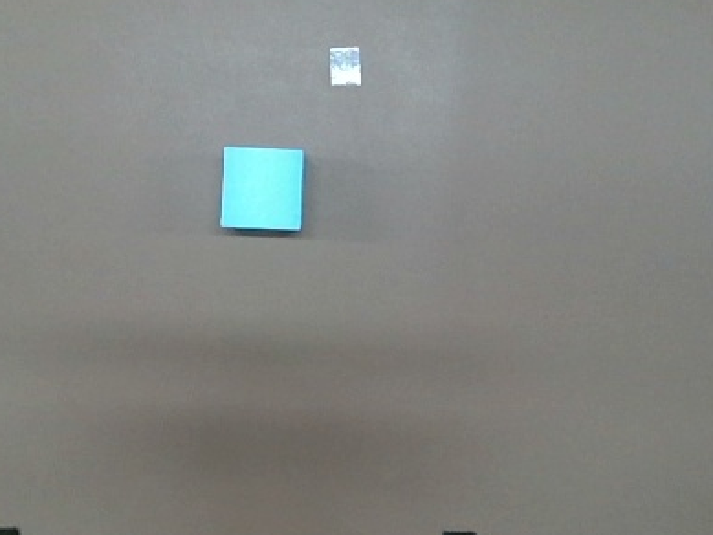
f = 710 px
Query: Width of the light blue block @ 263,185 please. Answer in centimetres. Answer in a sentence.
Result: The light blue block @ 263,185 measures 6.1 centimetres across.
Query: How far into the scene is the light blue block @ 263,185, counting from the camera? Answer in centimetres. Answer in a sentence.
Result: The z-distance from the camera to the light blue block @ 263,185 is 54.6 centimetres.
